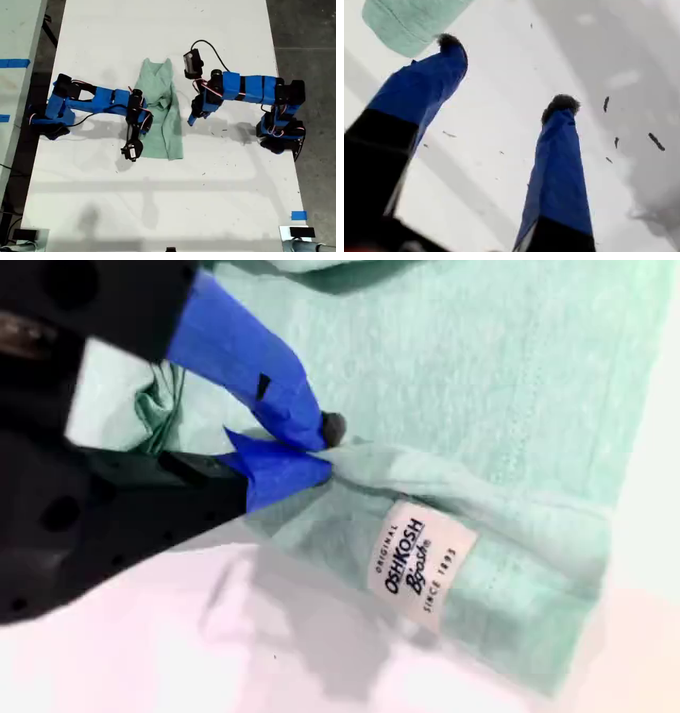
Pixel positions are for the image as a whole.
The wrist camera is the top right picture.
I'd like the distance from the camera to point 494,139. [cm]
That's 29.0 cm.
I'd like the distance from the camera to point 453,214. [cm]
That's 37.5 cm.
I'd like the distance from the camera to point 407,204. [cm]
That's 39.4 cm.
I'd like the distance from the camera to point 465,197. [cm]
That's 35.0 cm.
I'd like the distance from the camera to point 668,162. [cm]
That's 24.0 cm.
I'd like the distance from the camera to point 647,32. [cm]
That's 19.6 cm.
